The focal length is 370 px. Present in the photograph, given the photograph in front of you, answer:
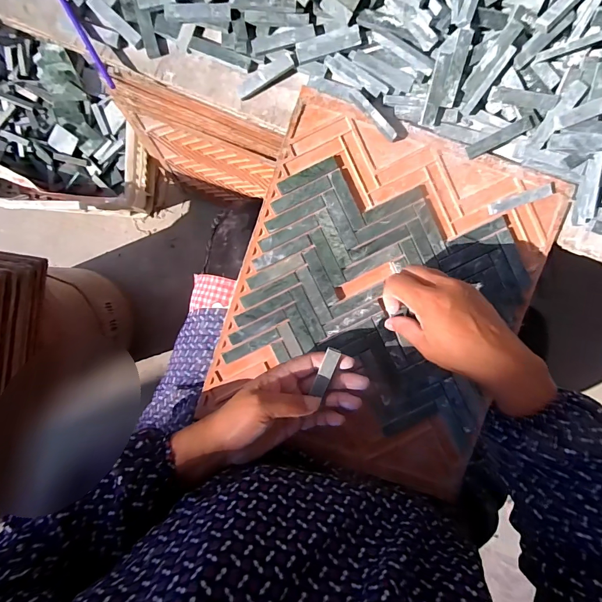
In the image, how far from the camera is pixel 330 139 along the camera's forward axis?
0.386 metres

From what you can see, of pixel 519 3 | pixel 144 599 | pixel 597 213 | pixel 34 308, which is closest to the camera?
pixel 144 599

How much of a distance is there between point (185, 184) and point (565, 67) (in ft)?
2.221

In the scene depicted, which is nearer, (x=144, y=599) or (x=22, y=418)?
(x=144, y=599)

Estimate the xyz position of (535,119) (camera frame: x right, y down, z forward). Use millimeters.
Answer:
(228, -177, 365)

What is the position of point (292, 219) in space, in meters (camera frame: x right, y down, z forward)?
(-0.009, -0.085, 0.389)

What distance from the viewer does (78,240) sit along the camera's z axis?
88.5 centimetres

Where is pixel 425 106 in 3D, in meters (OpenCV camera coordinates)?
(0.124, -0.193, 0.373)

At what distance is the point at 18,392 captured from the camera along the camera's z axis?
52.1cm

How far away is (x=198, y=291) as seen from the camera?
1.585ft

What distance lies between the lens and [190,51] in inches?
14.79

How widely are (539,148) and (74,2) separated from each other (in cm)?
47.5

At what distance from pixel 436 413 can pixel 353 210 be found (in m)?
0.234

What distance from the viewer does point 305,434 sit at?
15.69 inches

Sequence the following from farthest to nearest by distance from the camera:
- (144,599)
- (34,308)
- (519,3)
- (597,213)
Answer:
(34,308) > (597,213) > (519,3) > (144,599)

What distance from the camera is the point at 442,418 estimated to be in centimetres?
40.4

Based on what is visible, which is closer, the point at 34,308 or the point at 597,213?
the point at 597,213

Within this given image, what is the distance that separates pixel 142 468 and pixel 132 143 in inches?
23.75

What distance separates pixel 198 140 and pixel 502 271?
1.507 feet

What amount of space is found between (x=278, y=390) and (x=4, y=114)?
78.0 cm

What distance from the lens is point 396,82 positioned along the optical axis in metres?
0.372

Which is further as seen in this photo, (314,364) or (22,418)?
(22,418)

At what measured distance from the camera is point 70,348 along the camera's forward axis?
619mm
